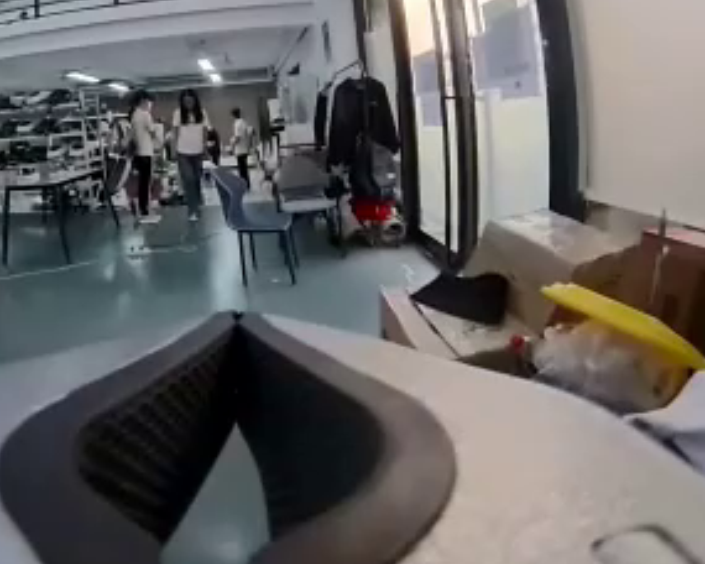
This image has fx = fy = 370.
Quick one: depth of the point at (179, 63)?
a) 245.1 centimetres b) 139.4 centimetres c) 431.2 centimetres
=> c)
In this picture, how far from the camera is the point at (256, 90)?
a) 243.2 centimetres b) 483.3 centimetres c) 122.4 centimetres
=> b)
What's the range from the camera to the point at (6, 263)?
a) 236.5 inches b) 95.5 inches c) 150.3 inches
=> b)
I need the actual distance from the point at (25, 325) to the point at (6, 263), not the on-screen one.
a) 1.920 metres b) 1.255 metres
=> b)
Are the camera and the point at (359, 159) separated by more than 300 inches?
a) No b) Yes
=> a)
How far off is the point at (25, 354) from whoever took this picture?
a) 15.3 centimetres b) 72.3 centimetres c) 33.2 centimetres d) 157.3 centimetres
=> d)
